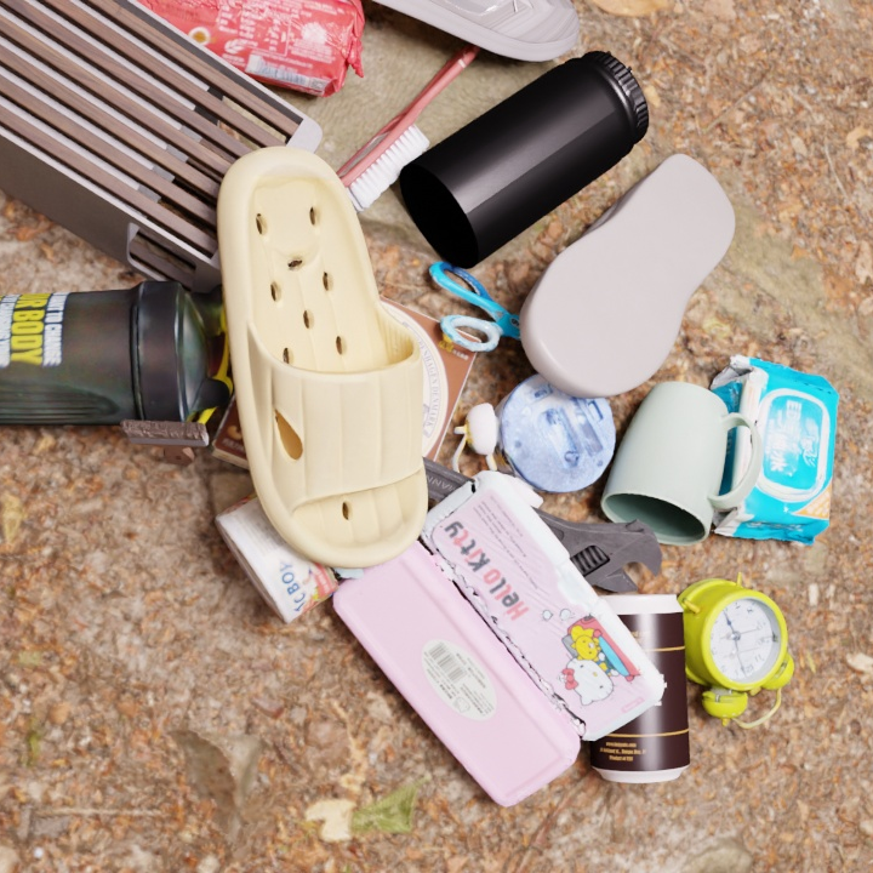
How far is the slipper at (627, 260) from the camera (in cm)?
84.7
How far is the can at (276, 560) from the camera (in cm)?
72.3
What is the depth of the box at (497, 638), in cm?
75.7
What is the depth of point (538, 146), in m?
0.781
